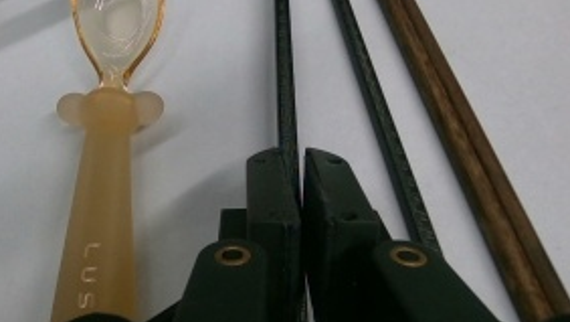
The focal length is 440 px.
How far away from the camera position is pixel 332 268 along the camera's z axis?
0.078 meters

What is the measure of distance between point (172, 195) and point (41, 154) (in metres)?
0.039

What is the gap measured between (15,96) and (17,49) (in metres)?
0.016

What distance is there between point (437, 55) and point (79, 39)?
0.377 ft

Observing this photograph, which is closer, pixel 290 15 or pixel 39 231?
pixel 39 231

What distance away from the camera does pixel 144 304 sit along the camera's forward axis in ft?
0.354

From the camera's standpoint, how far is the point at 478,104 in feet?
0.484

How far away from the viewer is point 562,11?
17.1 cm

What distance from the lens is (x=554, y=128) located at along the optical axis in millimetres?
149

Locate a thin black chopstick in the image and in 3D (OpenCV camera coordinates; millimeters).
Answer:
[286, 67], at (0, -29, 139)

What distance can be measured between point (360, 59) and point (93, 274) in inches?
4.02

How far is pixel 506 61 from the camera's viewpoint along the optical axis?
157 mm

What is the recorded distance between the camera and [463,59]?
0.154m

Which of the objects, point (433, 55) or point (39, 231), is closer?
point (39, 231)

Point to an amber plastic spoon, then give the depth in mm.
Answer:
(102, 140), 112 mm

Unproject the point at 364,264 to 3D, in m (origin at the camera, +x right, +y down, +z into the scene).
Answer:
(0.013, 0.018, 0.076)

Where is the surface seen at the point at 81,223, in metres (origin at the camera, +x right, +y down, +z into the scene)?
(-0.048, 0.015, 0.100)

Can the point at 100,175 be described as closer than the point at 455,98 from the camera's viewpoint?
Yes

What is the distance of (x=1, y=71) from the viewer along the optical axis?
12.5 cm
